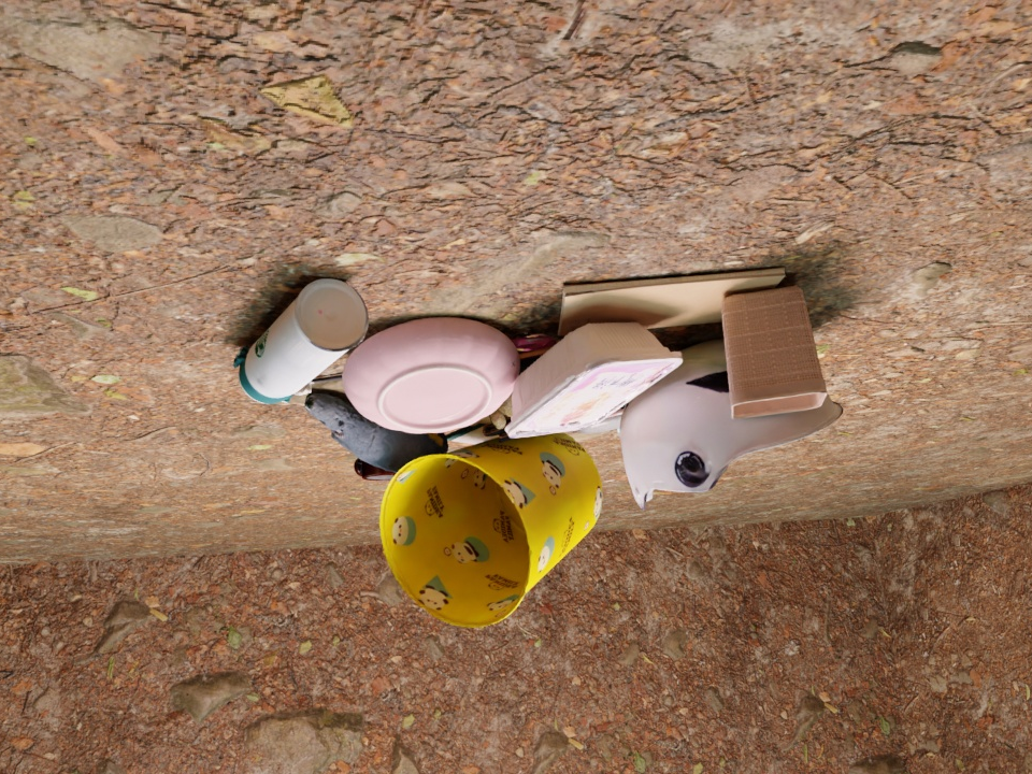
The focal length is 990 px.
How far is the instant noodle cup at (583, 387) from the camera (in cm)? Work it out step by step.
Endpoints: (507, 435), (649, 330)
True size ≈ 18.6 cm
Size in the image = sqrt((649 - 507)^2 + (435 - 330)^2) = 177 px
Depth = focal length * true size / size in the image = 990 * 18.6 / 177 = 104.0 cm
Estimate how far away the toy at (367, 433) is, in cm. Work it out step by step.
Endpoints: (308, 394), (444, 453)
True size ≈ 20.4 cm
Size in the image = sqrt((444 - 308)^2 + (453 - 394)^2) = 148 px
Depth = focal length * true size / size in the image = 990 * 20.4 / 148 = 136.5 cm
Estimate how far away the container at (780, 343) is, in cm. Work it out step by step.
Endpoints: (764, 289), (780, 413)
True size ≈ 12.4 cm
Size in the image = sqrt((780 - 764)^2 + (413 - 289)^2) = 125 px
Depth = focal length * true size / size in the image = 990 * 12.4 / 125 = 98.2 cm
